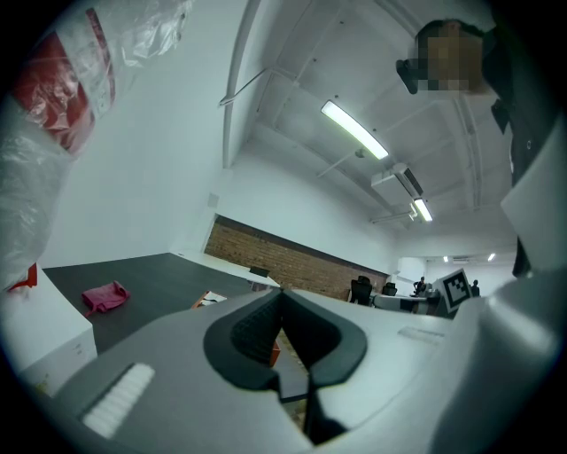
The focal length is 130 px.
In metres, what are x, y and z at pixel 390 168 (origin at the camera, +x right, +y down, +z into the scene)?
(2.069, -1.095, 1.985)

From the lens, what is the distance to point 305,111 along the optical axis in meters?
1.649

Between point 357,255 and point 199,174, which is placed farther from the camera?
point 357,255

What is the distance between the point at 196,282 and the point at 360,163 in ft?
9.787

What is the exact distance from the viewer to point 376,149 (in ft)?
4.785

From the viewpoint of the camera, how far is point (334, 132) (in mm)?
1837

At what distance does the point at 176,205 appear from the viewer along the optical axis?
0.887 m

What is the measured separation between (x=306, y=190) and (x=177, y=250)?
2.297 m

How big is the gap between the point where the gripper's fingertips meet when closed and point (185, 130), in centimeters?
94.5

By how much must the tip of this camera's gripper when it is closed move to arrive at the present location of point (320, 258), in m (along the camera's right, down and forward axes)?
(0.806, 0.605, 2.508)

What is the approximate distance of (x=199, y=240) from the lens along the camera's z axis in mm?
1686

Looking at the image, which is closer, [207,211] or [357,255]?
[207,211]

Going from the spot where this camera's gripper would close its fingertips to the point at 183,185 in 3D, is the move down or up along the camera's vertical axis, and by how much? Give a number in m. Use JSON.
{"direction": "up", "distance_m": 0.368}

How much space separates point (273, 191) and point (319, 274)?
6.045 feet

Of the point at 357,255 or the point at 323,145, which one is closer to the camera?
the point at 323,145

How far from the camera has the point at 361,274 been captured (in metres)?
3.049

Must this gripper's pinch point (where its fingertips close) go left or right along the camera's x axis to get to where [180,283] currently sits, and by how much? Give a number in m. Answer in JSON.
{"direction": "left", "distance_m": 0.515}

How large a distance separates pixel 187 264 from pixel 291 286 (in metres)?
1.881

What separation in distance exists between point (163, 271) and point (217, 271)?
0.515 metres

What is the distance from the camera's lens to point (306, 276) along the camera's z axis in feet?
8.038

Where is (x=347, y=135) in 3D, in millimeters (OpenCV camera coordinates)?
(1096, -1479, 1795)

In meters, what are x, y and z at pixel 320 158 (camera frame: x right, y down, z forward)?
(0.745, -1.264, 2.279)

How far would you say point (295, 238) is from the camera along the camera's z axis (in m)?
2.329

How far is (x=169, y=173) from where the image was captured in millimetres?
638

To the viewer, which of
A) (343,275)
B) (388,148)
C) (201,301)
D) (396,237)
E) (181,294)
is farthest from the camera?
(396,237)

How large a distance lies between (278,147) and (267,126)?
0.474 meters

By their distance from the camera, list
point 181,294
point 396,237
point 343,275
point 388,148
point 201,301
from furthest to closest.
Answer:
point 396,237
point 343,275
point 388,148
point 181,294
point 201,301
